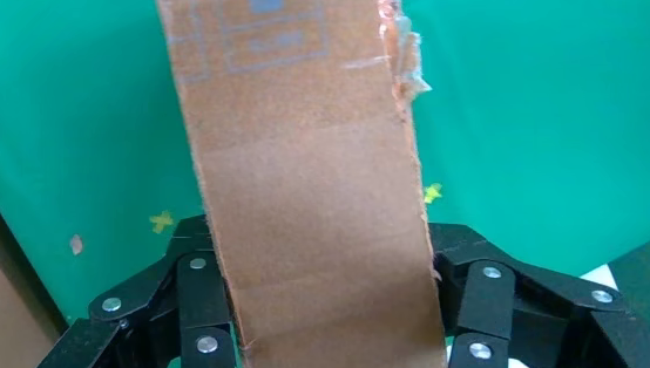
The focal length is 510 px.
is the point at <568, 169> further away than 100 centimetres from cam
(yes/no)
No

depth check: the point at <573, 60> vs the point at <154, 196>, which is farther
Farther: the point at <573, 60>

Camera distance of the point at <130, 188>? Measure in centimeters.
About 33.3 centimetres from the camera.

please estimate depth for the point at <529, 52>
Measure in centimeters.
Its depth is about 40.0 centimetres.

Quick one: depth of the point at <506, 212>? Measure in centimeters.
It's roughly 42.7 centimetres from the lens.

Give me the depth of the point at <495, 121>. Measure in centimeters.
Looks like 40.6 centimetres.

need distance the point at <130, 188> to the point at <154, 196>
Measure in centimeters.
Straight line: 1.7 centimetres.

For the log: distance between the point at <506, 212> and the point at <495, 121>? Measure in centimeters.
Just about 7.6 centimetres.

